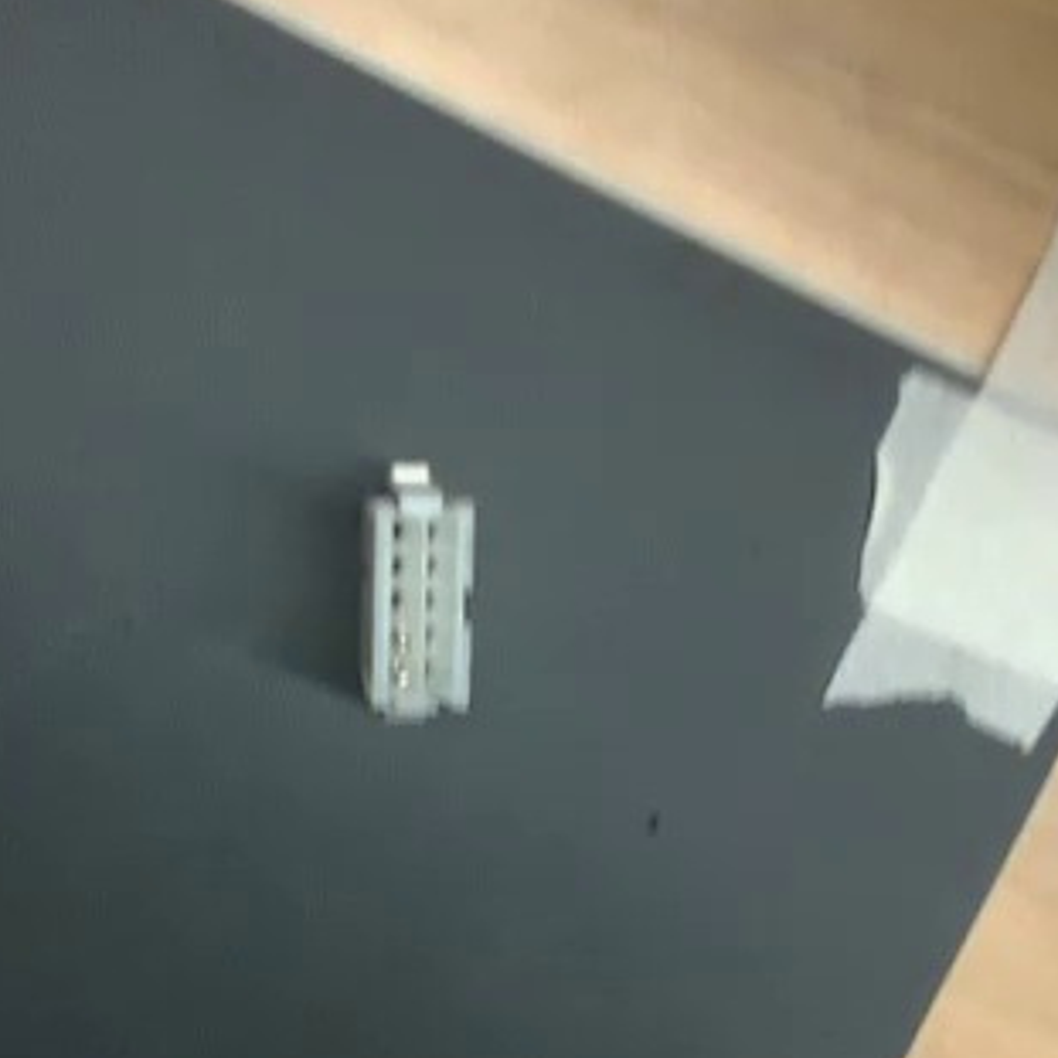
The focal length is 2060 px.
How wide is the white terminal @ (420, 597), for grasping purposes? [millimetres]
13 millimetres

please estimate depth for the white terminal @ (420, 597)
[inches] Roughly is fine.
10 inches

